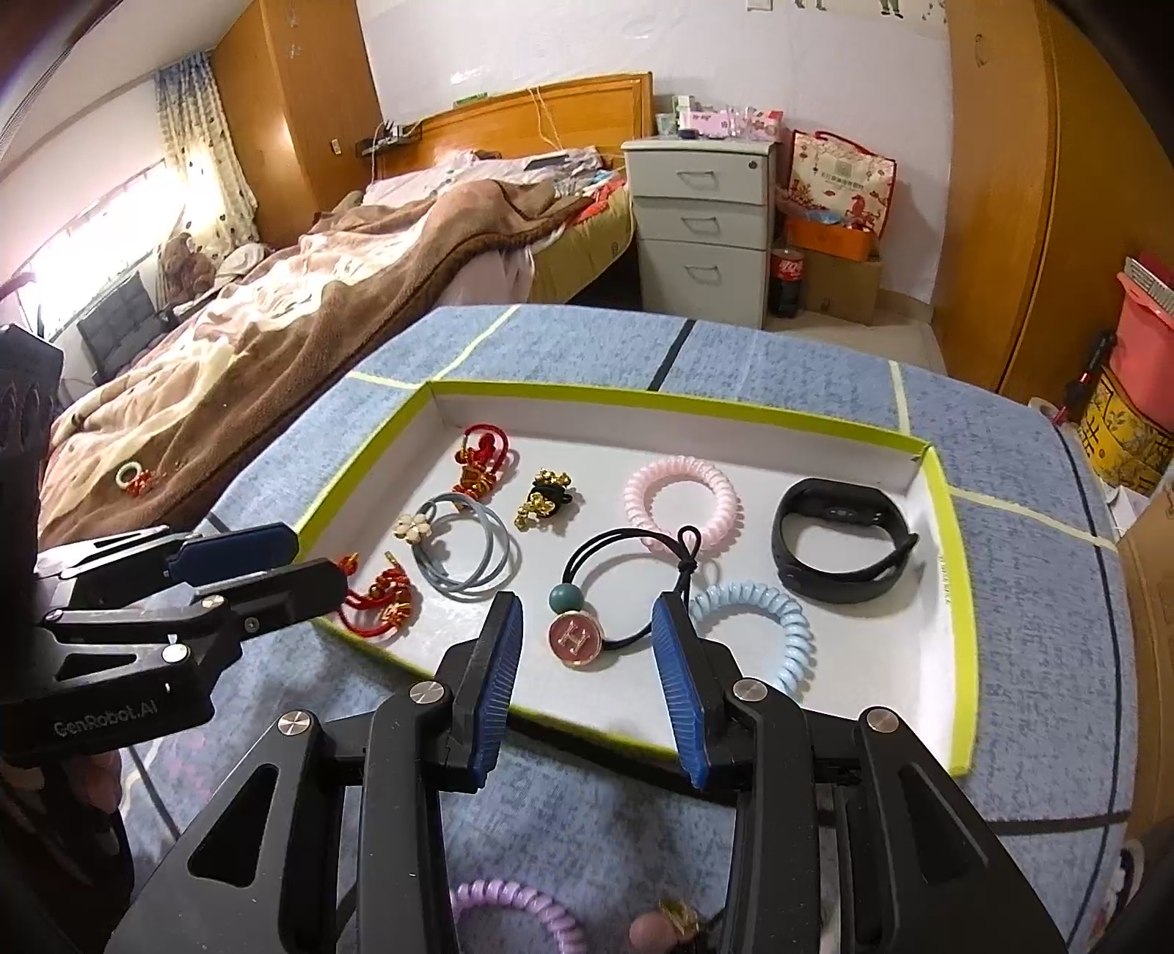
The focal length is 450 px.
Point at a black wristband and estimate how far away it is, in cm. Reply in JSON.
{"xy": [844, 540], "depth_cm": 17.6}
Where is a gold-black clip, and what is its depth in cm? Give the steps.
Pixel: (545, 500)
Opposite edges: (515, 517), (569, 477)
Size in pixels = √((569 - 515)² + (517 - 477)²) = 67 px
True size ≈ 3.1 cm
Depth = focal length × true size / size in pixels = 450 × 3.1 / 67 = 20.8 cm
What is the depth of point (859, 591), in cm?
14.9
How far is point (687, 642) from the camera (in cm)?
9.5
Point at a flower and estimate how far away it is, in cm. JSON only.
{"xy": [463, 547], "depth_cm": 20.4}
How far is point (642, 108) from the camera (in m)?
1.113
